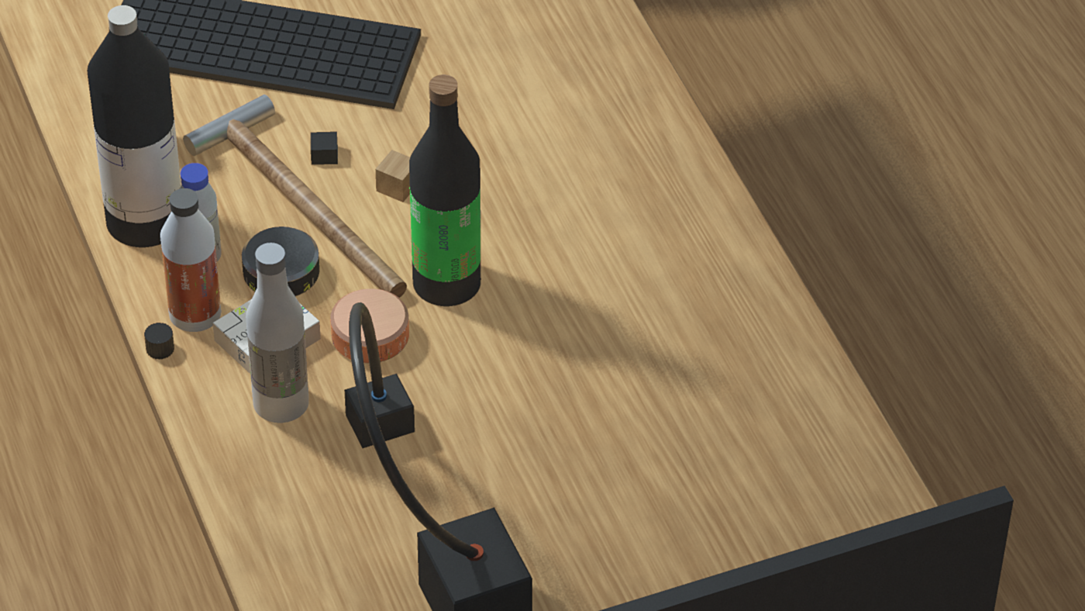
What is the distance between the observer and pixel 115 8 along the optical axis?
3.577m

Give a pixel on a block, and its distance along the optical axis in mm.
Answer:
[394, 176], 3799 mm

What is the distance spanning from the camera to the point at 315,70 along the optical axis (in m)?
3.943

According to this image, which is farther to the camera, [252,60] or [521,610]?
[252,60]

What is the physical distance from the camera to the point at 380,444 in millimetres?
3197

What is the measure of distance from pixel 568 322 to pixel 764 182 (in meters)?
1.242

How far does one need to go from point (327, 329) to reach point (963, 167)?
1.509m

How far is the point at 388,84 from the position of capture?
12.884 feet

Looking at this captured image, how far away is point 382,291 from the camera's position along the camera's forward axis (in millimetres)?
3681

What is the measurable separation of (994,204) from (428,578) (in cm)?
170.5

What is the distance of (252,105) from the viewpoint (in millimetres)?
3888

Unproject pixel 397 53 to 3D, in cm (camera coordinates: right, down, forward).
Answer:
(-17.0, -29.5, 396.2)

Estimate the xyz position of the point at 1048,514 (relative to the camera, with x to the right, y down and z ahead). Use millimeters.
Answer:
(671, 277, 4479)

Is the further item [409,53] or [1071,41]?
[1071,41]

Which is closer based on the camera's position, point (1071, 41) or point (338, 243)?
point (338, 243)

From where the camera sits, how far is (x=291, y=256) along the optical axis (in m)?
3.716

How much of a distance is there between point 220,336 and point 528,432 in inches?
13.94

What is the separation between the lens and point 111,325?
4.693m

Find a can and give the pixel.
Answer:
(384, 319)
